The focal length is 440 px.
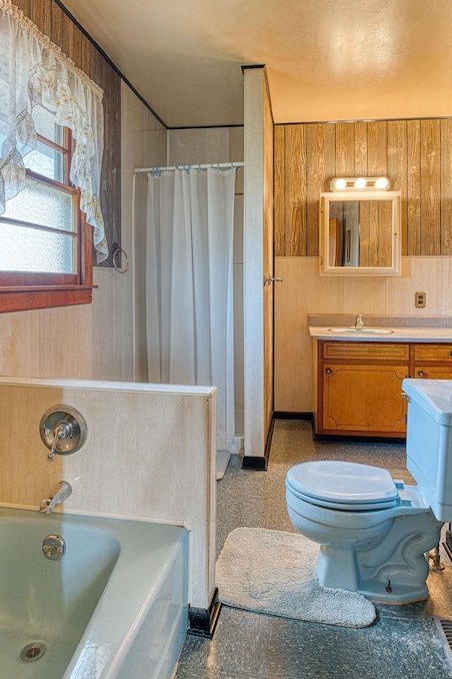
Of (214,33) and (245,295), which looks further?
(245,295)

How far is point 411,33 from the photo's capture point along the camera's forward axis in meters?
2.18

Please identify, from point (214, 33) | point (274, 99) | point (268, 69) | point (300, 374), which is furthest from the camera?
point (300, 374)

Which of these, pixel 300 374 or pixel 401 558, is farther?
pixel 300 374

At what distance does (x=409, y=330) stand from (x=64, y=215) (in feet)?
8.86

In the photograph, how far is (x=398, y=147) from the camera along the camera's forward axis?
3.50 metres

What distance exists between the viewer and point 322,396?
10.9 ft

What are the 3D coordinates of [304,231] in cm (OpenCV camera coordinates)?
(68, -94, 372)

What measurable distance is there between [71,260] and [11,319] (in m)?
0.58

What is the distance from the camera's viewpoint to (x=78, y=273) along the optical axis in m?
2.23

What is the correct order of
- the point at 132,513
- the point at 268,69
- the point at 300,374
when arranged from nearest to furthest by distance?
the point at 132,513 → the point at 268,69 → the point at 300,374

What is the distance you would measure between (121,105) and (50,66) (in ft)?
3.26

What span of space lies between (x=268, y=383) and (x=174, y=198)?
1.47 metres

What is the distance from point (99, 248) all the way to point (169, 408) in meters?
1.14

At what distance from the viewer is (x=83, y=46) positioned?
211cm

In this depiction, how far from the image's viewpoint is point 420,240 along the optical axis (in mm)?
3564

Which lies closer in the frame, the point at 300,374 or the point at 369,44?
the point at 369,44

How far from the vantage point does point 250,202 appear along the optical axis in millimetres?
2669

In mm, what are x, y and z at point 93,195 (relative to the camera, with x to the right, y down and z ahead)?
(-644, -701, 2063)

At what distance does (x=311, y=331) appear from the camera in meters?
3.48

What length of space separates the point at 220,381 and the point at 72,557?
1.58 meters

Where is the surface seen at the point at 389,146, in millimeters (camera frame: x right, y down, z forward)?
(1367, -1616, 3518)

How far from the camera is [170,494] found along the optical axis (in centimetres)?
154
